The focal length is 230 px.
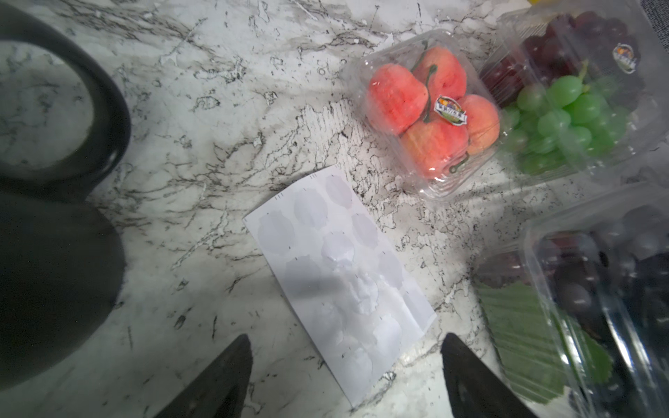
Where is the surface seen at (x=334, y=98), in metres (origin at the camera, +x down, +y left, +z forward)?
(-0.079, 0.006, 0.172)

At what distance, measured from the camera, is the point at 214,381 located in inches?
2.70

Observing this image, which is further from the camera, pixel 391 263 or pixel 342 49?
pixel 342 49

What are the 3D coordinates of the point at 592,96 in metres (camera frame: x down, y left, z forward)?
(-0.077, -0.175, 0.163)

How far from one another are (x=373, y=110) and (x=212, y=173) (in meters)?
0.102

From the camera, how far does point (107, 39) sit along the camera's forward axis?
5.23 inches

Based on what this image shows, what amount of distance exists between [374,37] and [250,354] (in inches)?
8.95

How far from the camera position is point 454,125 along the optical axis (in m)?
0.146

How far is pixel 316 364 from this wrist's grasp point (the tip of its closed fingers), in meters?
0.046

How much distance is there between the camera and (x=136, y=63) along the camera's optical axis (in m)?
0.135

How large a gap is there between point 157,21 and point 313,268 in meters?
0.171

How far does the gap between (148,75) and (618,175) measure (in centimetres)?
30.3

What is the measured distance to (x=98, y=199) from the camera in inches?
4.56

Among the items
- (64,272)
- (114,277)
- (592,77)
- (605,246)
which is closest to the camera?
(64,272)

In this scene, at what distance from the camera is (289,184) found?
14.8 centimetres

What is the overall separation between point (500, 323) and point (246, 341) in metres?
0.155

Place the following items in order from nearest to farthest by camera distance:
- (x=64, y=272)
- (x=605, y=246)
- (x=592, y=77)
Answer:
1. (x=64, y=272)
2. (x=605, y=246)
3. (x=592, y=77)

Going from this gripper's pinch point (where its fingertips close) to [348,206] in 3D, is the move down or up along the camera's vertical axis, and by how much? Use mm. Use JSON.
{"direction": "up", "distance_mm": 54}

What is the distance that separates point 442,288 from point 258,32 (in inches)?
8.35

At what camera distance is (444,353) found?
92mm

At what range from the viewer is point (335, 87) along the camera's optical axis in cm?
17.4

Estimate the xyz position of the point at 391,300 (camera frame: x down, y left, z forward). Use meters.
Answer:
(0.052, -0.031, 0.148)

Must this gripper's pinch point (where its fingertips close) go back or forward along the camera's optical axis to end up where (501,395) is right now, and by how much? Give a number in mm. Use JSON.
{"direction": "back", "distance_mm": 31}

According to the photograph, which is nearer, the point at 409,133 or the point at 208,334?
the point at 208,334

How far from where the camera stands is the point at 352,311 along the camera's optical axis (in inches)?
5.48

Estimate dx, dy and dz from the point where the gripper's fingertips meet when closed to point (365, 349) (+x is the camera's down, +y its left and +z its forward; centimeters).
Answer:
(2.5, -1.4, 4.3)

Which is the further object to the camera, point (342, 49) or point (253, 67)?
point (342, 49)
